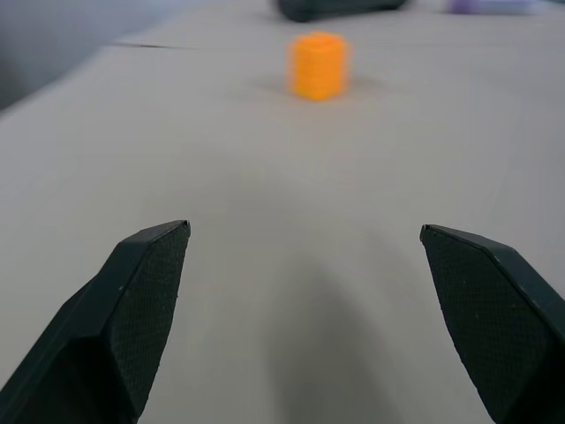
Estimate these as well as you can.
Would you say the orange cube at x=318, y=64 or point x=493, y=326 is farther from the camera? Format: JSON
Answer: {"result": "orange cube at x=318, y=64"}
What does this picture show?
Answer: Two dark gripper fingers are held open above a pale gray surface, with a small orange block farther away and blurry dark and purplish objects at the top edge.
Is point x=300, y=280 nearer the camera than point x=379, y=382 is? Format: JSON
Answer: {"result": false}
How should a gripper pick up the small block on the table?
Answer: Center the open jaws around it, lower them to either side, and close gently until it is held firmly.
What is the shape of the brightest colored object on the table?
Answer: It looks roughly like a cube or a short, blocky cylinder.
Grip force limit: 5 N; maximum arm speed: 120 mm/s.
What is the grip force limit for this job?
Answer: 5 N
I need to know which is nearer the camera, point x=151, y=278 or point x=280, y=362. Format: JSON
Answer: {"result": "point x=151, y=278"}
